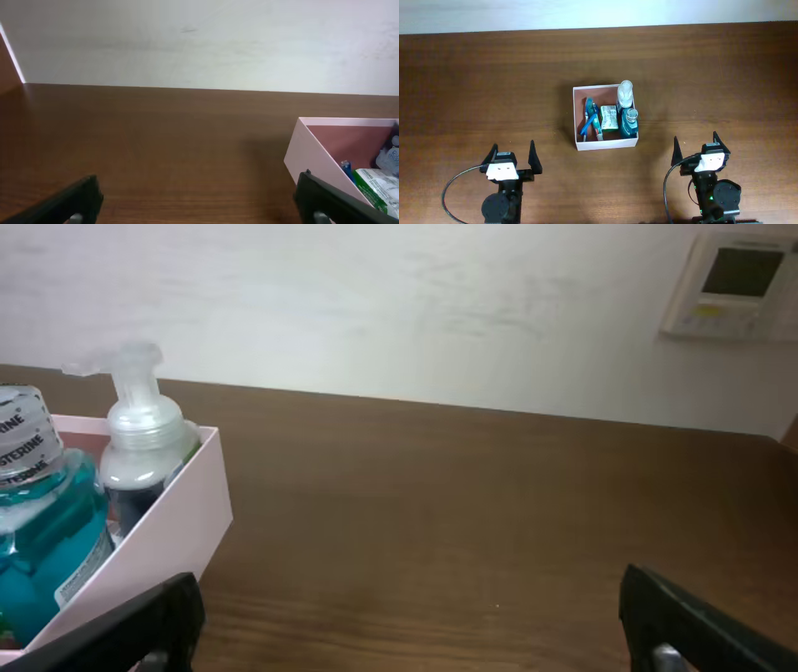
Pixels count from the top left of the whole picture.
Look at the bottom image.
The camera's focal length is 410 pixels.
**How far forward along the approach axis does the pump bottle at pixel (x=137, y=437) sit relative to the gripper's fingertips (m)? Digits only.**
0.153

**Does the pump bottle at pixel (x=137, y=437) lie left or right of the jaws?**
left

